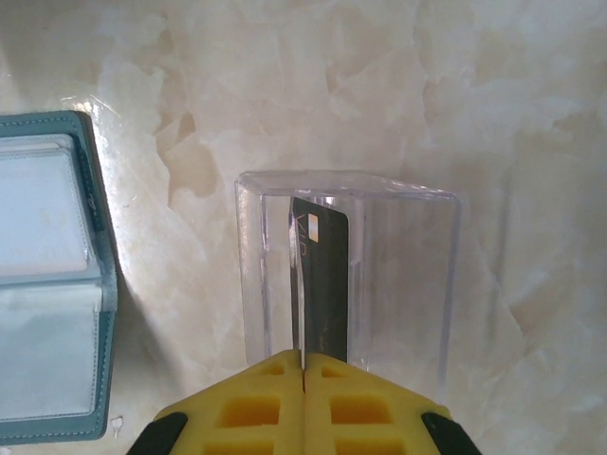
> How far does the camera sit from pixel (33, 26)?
Approximately 6.5 inches.
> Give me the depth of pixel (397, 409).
2.5 inches from the camera.
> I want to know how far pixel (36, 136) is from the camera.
6.7 inches from the camera.
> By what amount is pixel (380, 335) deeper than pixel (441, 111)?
Close to 1.1 inches.
